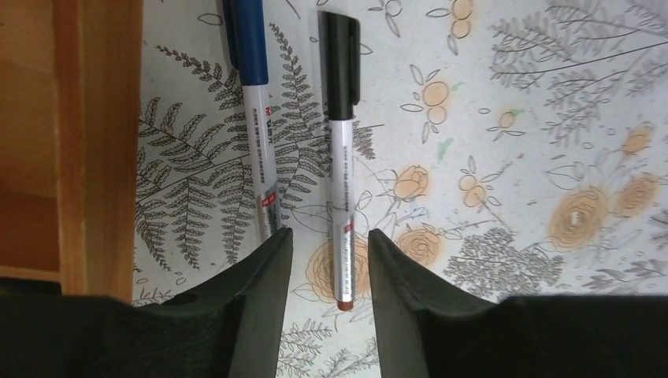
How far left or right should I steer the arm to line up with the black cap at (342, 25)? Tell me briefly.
About 0.5 centimeters to the right, I think.
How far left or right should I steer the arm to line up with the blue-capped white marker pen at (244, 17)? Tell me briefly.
About 3.0 centimeters to the left, I think.
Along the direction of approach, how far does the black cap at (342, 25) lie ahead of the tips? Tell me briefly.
About 5.0 centimeters, forward only.
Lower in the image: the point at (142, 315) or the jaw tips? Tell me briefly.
In the image, the point at (142, 315) appears lower than the jaw tips.
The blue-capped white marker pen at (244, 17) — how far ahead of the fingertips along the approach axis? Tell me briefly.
About 4.3 centimeters, forward only.
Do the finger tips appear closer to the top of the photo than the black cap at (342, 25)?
No.
